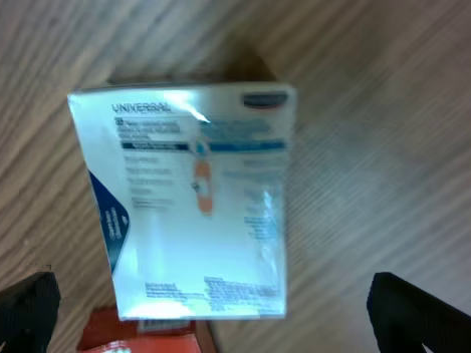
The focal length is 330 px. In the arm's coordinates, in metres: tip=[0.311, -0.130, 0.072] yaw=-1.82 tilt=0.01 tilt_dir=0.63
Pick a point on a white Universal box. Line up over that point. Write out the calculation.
White Universal box: at (191, 193)
Spot straight below the gripper: (210, 216)
Error right in the picture ≈ -0.007 m
Error up in the picture ≈ 0.011 m
Picture right, in the arm's axes = (cos(yaw), sin(yaw)) = (cos(-1.82), sin(-1.82)) = (-0.247, -0.969)
Picture up, in the arm's axes = (-sin(yaw), cos(yaw)) = (0.969, -0.247)
Move = error right × picture right + error up × picture up = -0.007 × (-0.247, -0.969) + 0.011 × (0.969, -0.247) = (0.012, 0.004) m
New position = tip + move = (0.311, -0.130) + (0.012, 0.004) = (0.323, -0.126) m
Distance to move = √(0.012² + 0.004²) = 0.013 m
Lined up to begin with (within 0.02 m)? 0.013 < 0.02, so yes
